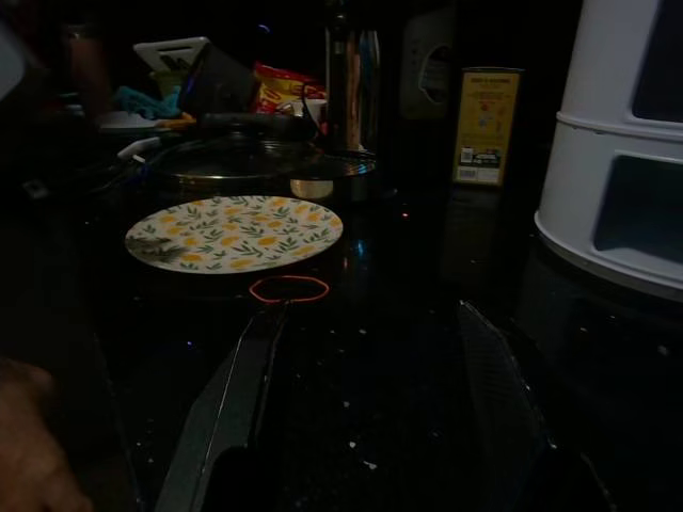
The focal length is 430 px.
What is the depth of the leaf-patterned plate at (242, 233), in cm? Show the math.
Real size ≈ 18.5 cm
Edges: (126, 241), (342, 228)
Size in pixels = √((342 - 126)² + (241 - 228)²) = 216 px
Distance = focal length · real size / size in pixels = 430 · 18.5 / 216 = 36.8 cm
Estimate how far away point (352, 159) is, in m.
0.534
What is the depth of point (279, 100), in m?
0.836
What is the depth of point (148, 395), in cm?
21.5
